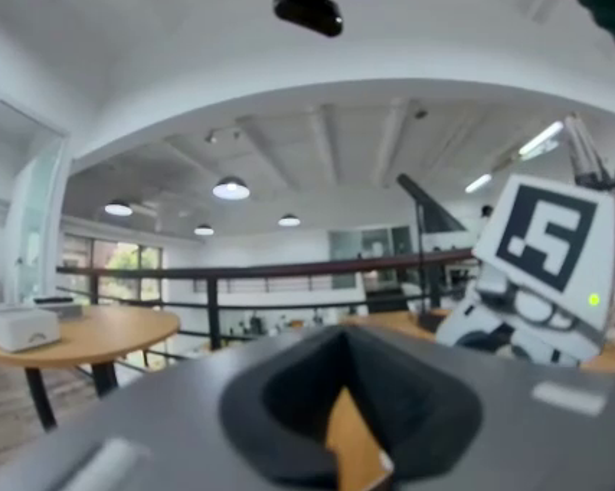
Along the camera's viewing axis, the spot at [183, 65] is 5.2 feet out.
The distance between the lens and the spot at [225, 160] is 16.7 feet.
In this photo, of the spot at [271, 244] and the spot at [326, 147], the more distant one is the spot at [271, 244].
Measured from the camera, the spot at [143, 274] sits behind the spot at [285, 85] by 0.7 feet.
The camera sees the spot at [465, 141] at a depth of 13.0 feet.
